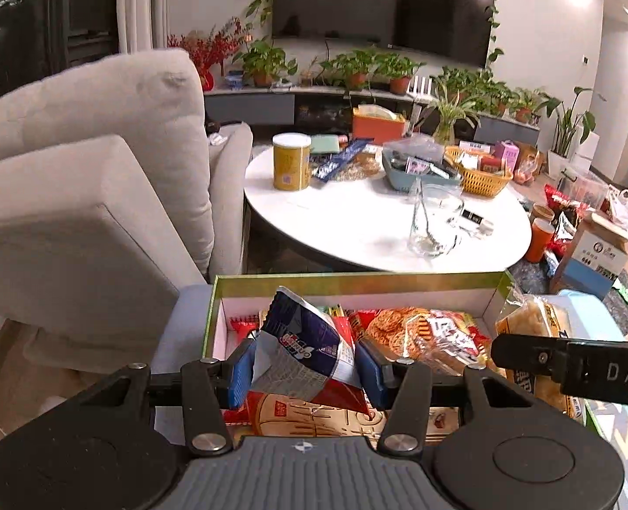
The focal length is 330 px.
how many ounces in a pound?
16 ounces

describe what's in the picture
A gripper holds a dark blue and white snack packet over a box of packaged snacks in a living room, with an armchair, a cluttered table, potted plants and a TV behind.

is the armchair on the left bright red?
No, the armchair on the left is a light beige-grey.

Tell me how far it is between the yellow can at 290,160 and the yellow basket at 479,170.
Measured in 3D, the distance from the yellow can at 290,160 to the yellow basket at 479,170 is 0.501 metres.

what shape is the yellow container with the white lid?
It's a cylinder.

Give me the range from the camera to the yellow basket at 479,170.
From the viewpoint of this photo, the yellow basket at 479,170 is 0.780 metres away.

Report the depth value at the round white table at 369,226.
The camera is separated from the round white table at 369,226 by 0.636 metres.

